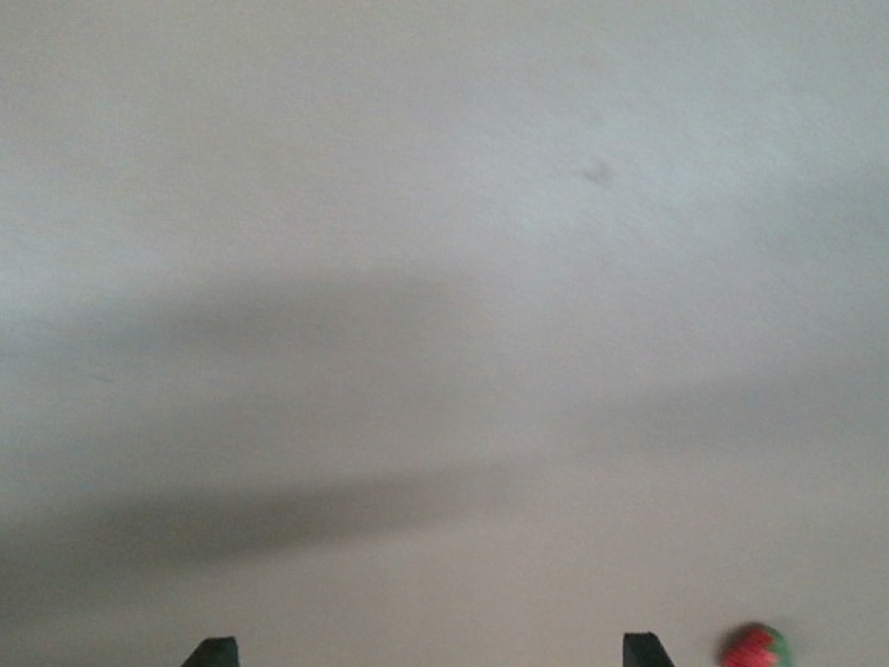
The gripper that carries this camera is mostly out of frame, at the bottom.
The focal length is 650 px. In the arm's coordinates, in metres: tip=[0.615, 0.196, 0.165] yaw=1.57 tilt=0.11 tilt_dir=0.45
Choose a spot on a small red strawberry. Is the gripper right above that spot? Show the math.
Small red strawberry: pixel (758, 657)
Where the gripper would land: (434, 452)
Error right in the image ≈ 0.175 m
Error up in the image ≈ -0.121 m
Image right, in the arm's axes = (cos(yaw), sin(yaw)) = (cos(1.57), sin(1.57)) = (0.001, 1.000)
Image up, in the arm's axes = (-sin(yaw), cos(yaw)) = (-1.000, 0.001)
Move = error right × image right + error up × image up = 0.175 × (0.001, 1.000) + (-0.121) × (-1.000, 0.001) = (0.121, 0.175) m
Target = tip + move = (0.615, 0.196) + (0.121, 0.175) = (0.736, 0.371) m
Length of the move = √(0.121² + 0.175²) = 0.213 m
Lined up (within 0.02 m)? 0.213 ≥ 0.02, so no
